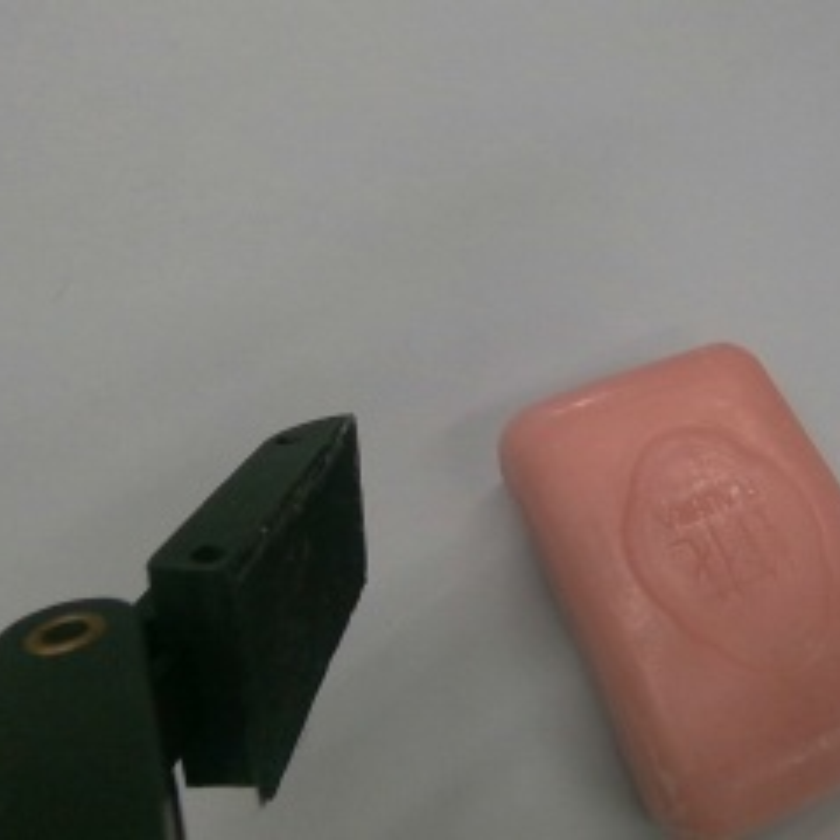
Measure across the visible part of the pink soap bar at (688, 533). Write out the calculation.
Real span ≈ 7.4 cm
Opposite edges: (611, 378), (820, 794)
Span in pixels = √((820 − 611)² + (794 − 378)²) = 466 px
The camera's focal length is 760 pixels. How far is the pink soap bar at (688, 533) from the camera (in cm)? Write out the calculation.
Distance from the camera = focal length × real span / span in pixels = 760 × 7.4 / 466 = 12.1 cm
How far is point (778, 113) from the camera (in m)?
0.21
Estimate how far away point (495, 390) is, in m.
0.17
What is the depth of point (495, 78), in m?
0.22
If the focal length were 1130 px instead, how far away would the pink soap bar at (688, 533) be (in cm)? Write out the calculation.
Distance from the camera = focal length × real span / span in pixels = 1130 × 7.4 / 466 = 17.9 cm
